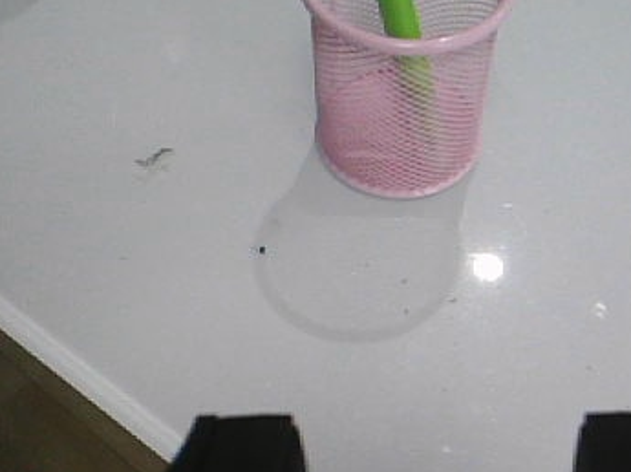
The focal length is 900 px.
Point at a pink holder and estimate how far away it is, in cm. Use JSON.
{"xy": [401, 103], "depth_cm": 36.9}
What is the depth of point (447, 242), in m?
0.41
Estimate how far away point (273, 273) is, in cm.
39.3
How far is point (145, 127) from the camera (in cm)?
43.7
